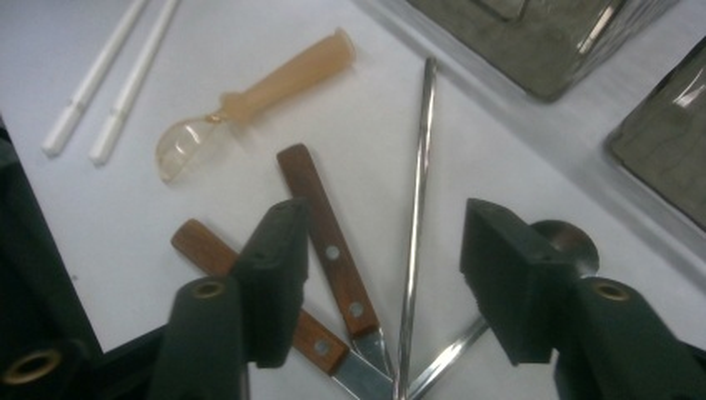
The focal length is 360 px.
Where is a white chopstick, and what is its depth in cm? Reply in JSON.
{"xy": [65, 125], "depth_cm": 21.1}
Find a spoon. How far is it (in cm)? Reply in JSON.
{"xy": [327, 57], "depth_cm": 20.1}
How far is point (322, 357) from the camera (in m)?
0.14
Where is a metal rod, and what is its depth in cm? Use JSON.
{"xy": [430, 67], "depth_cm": 20.9}
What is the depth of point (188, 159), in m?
0.20
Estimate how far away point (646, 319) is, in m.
0.06
